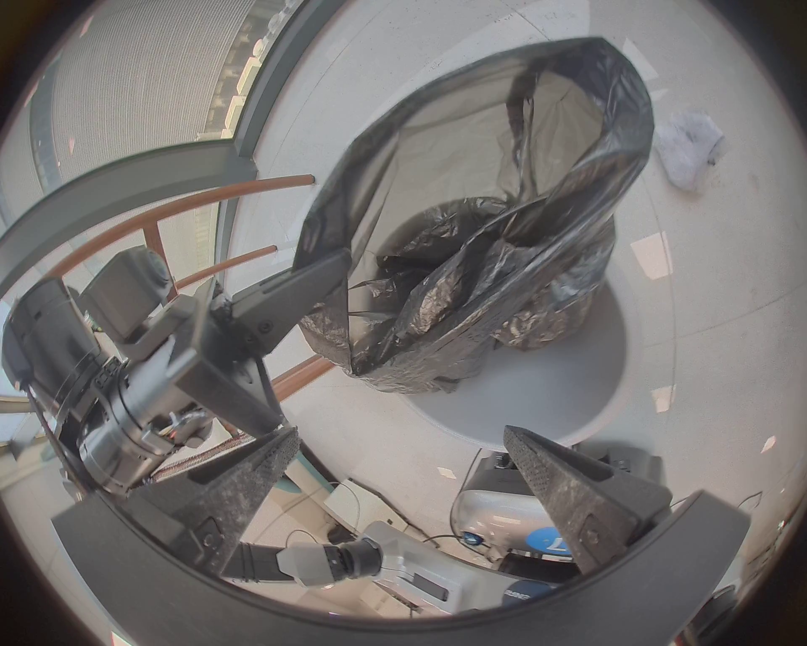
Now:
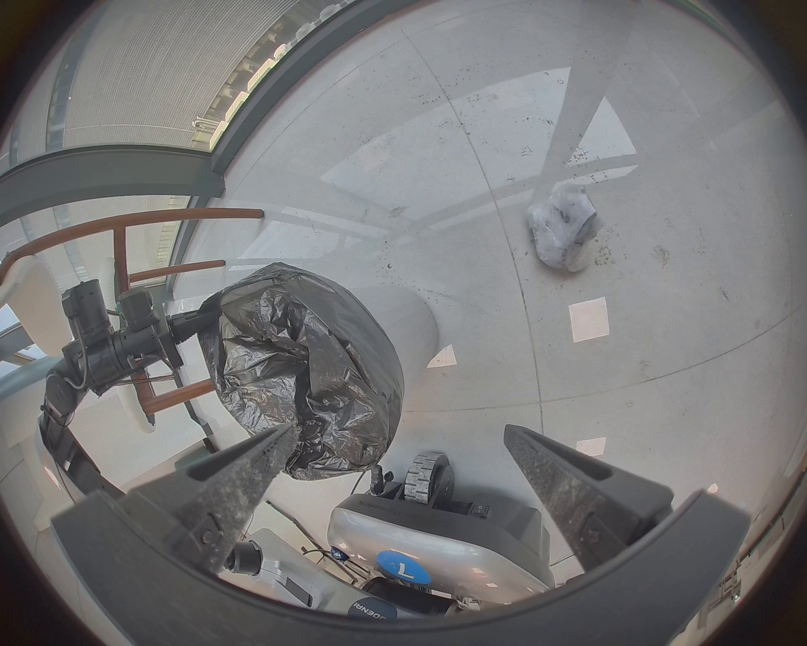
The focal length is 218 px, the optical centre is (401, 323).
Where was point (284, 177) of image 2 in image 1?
[333, 131]
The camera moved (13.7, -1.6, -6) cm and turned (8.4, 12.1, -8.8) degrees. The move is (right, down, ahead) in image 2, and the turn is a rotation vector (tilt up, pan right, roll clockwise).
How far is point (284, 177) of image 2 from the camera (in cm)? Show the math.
In image 1: (333, 131)
Lens distortion: too large to triangulate
Depth by eye ≈ 47.2 cm
